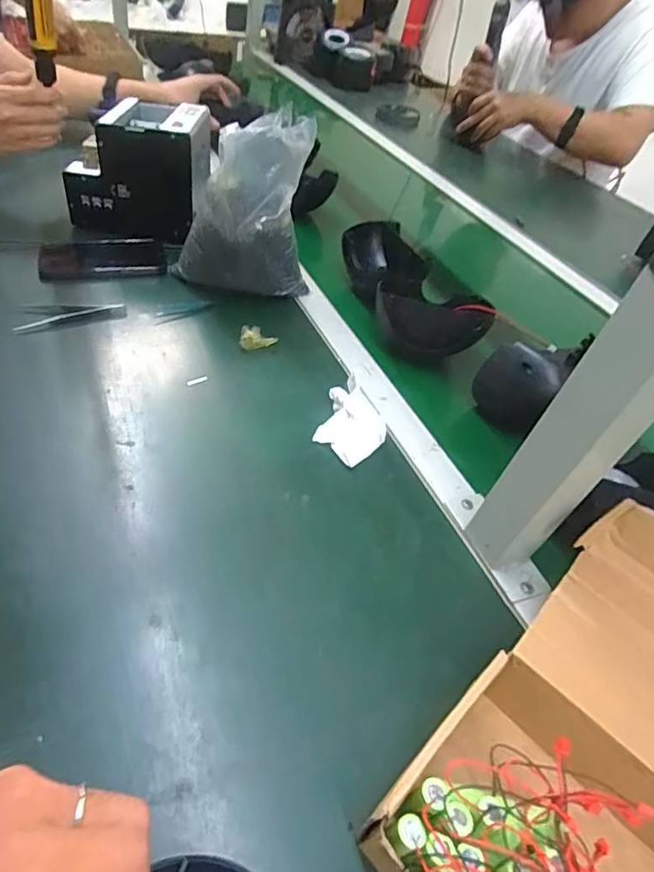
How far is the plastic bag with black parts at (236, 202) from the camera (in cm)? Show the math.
Edge pixels: (283, 107), (283, 296)
Real size ≈ 22.3 cm
Size in the image = 296 - 107 = 189 px
Focal length ≈ 520 px
Depth = focal length * real size / size in the image = 520 * 22.3 / 189 = 61.4 cm
